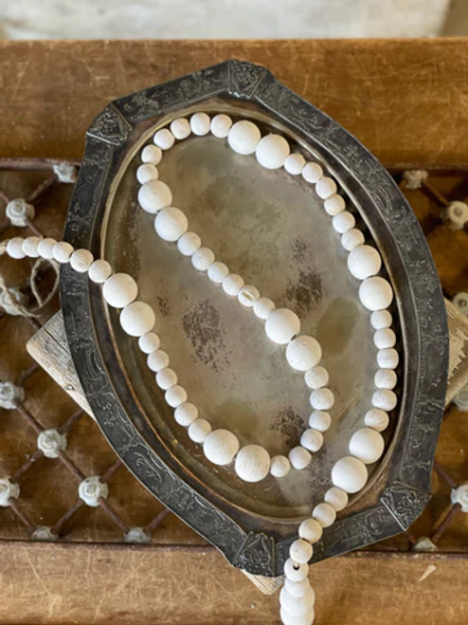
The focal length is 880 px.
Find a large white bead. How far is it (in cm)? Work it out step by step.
Pixel: (367, 445)
Opposite edges: (356, 431), (376, 461)
Apparent size = √((376 - 356)² + (461 - 431)²) = 36 px
Real size ≈ 2.7 cm
Depth = focal length · real size / apparent size = 880 · 2.7 / 36 = 66.0 cm
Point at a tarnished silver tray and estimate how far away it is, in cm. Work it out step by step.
Pixel: (232, 334)
Opposite edges: (175, 80), (334, 554)
Apparent size = √((334 - 175)² + (554 - 80)²) = 500 px
Real size ≈ 38.5 cm
Depth = focal length · real size / apparent size = 880 · 38.5 / 500 = 67.8 cm
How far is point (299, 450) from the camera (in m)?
0.663
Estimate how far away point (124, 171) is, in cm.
68.0
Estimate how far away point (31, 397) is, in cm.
78.5
